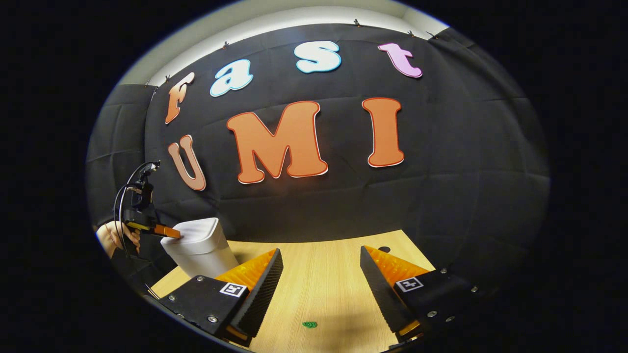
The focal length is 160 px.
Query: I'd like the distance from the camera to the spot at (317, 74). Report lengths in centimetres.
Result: About 50.4 cm.
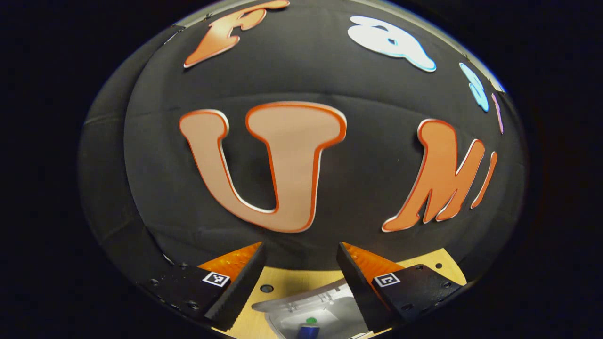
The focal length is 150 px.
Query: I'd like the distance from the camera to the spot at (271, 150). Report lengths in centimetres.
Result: About 24.0 cm.
